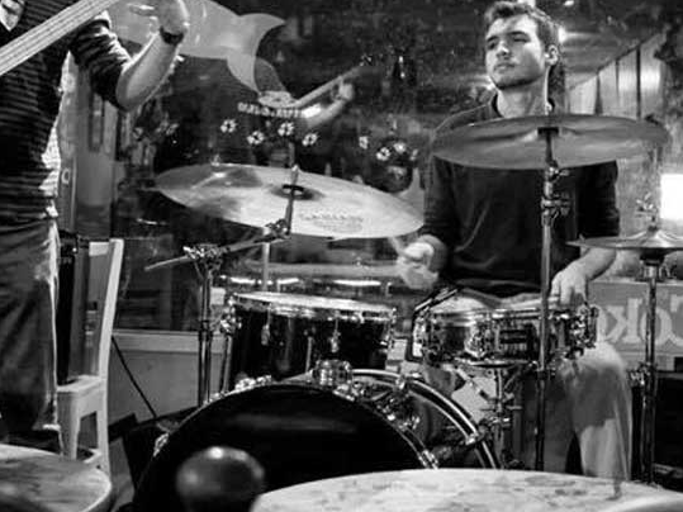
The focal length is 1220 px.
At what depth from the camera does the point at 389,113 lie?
16.9 feet

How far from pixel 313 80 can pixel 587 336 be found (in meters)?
1.97

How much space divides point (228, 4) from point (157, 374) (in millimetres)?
1596

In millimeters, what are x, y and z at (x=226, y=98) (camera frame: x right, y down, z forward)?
(-487, -673, 5276)

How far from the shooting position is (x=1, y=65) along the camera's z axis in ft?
11.4

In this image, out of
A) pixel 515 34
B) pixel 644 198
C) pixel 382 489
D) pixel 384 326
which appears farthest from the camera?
pixel 644 198

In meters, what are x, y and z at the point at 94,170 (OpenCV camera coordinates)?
(-1.05, -0.37, 5.40)

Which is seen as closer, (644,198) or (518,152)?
(518,152)

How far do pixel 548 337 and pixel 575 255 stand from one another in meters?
0.81

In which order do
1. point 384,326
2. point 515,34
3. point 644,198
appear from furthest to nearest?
point 644,198, point 515,34, point 384,326

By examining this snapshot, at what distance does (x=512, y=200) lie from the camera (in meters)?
4.29

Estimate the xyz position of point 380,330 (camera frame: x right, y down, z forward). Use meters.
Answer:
(0.12, 0.21, 3.56)

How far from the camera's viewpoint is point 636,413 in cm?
443

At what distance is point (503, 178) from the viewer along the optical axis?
4.33m

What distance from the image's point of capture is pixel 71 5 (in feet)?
11.7

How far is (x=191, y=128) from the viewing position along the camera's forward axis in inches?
209

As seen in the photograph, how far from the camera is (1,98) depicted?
3518 mm

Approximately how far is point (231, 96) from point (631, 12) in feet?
5.67

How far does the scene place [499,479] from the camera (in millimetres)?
1960

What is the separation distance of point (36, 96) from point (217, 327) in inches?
60.3

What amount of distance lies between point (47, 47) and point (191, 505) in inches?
117

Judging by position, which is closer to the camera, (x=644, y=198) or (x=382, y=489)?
(x=382, y=489)
